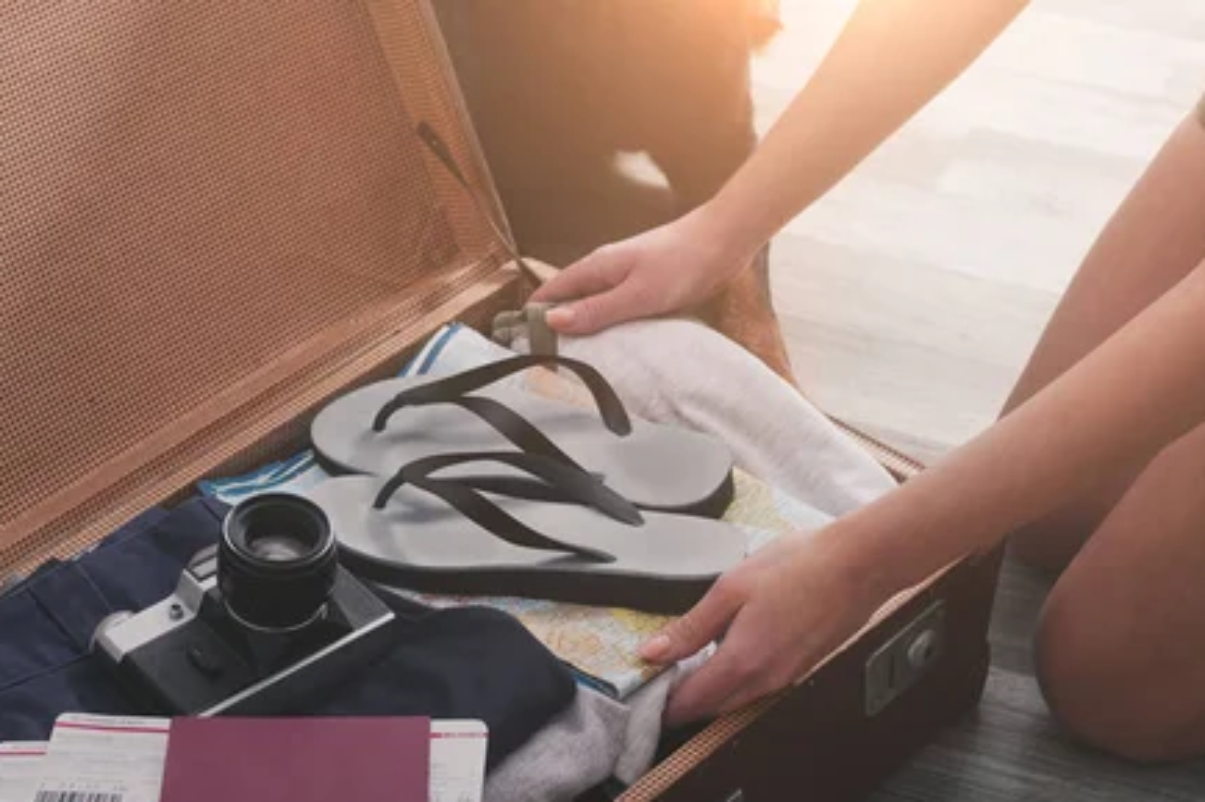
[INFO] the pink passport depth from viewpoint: 1.32 m.
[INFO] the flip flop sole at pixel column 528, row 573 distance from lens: 1.47 m.
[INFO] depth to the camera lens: 1.33 m.
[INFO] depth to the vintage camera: 1.36 m.
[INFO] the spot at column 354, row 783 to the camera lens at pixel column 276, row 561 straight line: 0.11 m.
